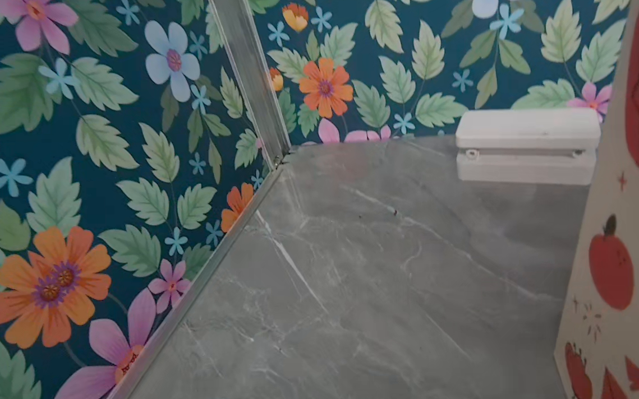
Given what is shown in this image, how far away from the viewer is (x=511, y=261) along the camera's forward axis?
12.62 inches

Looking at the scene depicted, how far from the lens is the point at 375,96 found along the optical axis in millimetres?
576

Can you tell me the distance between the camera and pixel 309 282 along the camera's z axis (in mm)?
369

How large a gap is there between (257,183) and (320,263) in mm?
292

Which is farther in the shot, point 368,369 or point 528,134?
point 528,134

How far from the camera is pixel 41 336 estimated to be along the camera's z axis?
0.344 meters

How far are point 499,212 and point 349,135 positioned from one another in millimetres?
305

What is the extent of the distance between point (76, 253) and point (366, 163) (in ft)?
1.120

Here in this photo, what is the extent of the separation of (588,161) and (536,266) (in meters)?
0.136

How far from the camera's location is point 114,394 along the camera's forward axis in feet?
1.243

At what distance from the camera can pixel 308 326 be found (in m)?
0.326

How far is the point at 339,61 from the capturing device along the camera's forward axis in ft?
1.863

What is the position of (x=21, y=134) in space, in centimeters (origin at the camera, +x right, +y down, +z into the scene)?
(-24.7, -5.0, 34.1)

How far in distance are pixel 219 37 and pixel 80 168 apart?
279 mm

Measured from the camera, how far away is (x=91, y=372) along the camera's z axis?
37.9cm

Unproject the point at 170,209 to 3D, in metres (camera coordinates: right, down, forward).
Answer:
(-0.179, 0.012, 0.479)

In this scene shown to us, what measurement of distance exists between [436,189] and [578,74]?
0.247 m

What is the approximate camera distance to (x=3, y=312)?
322 mm

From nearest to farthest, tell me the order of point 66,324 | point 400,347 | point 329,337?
point 400,347 < point 329,337 < point 66,324

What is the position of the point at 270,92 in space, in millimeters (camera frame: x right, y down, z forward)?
(-77, -161, 627)

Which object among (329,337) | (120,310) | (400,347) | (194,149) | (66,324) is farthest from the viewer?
(194,149)

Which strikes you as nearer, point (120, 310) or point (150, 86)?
point (120, 310)
